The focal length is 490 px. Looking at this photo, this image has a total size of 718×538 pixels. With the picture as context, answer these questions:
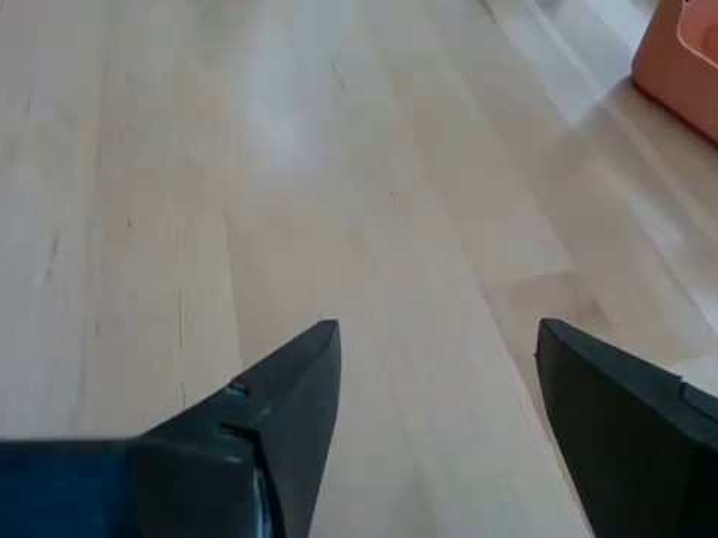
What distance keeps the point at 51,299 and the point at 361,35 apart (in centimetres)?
22.5

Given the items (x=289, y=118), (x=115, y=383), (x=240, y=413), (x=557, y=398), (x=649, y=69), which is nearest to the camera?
(x=240, y=413)

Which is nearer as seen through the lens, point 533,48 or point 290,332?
point 290,332

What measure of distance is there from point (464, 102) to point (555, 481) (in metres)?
0.202

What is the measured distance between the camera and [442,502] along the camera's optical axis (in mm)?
148

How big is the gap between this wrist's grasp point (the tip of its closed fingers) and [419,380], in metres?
0.066

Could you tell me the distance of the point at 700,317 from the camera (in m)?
0.204

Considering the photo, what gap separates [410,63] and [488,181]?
0.326ft

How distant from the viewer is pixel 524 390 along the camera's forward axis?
17.3cm

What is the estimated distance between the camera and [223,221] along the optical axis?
20.0cm

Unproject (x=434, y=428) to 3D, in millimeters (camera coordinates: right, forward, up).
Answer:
(25, 161, -53)

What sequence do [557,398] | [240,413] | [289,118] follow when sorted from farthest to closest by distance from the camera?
[289,118]
[557,398]
[240,413]

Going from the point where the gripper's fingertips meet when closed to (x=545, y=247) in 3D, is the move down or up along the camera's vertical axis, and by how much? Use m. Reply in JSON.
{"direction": "up", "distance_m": 0.028}

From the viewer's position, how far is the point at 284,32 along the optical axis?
0.943 ft

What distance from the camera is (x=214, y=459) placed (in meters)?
0.051

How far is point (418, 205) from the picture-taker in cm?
22.0

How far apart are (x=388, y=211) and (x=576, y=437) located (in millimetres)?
144

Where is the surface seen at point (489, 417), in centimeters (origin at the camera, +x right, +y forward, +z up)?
(4.5, 16.5, -5.1)

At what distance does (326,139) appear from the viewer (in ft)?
0.779

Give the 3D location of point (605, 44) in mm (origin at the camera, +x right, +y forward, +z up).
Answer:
(177, 337, 162)

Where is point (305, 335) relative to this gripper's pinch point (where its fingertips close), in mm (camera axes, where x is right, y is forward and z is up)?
(-28, -10, 5)

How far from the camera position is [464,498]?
0.149 meters

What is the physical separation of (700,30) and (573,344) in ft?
1.096

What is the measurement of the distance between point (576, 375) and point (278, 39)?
26.2 centimetres

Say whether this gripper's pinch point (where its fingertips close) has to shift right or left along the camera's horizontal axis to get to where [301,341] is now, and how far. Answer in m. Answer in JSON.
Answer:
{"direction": "left", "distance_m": 0.028}

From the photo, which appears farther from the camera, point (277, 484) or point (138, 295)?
point (138, 295)

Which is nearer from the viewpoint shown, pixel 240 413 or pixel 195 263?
pixel 240 413
